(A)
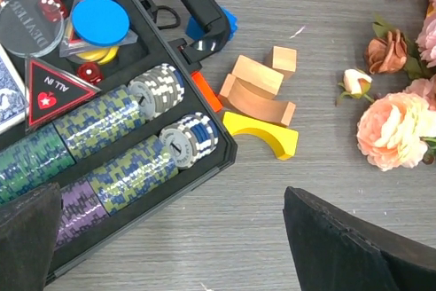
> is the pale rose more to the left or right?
right
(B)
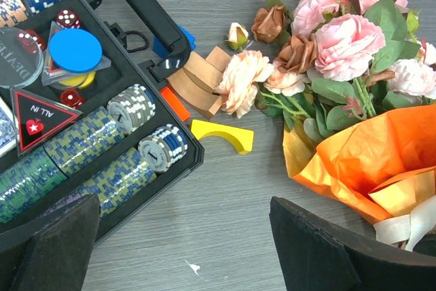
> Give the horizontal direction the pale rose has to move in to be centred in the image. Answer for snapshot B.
left
